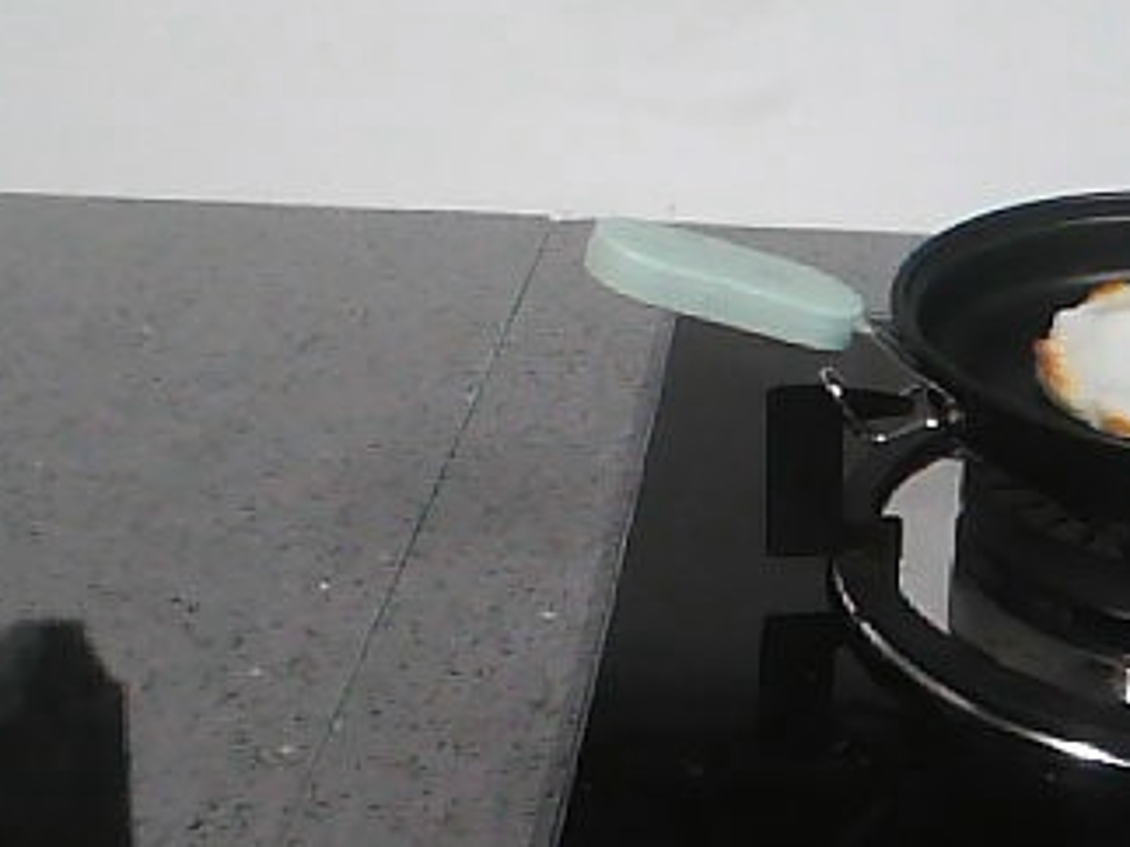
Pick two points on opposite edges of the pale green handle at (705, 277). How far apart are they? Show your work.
True size ≈ 6.3 cm
Edge pixels: (587, 246), (861, 319)
Size in the image = √((861 − 587)² + (319 − 246)²) = 284 px
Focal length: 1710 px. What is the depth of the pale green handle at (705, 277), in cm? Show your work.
Distance = focal length × true size / size in the image = 1710 × 6.3 / 284 = 37.9 cm
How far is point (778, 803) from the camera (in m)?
0.386
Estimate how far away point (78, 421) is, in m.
0.548
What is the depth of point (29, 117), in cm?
71.1
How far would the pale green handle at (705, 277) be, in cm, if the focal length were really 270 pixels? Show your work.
Distance = focal length × true size / size in the image = 270 × 6.3 / 284 = 6.0 cm
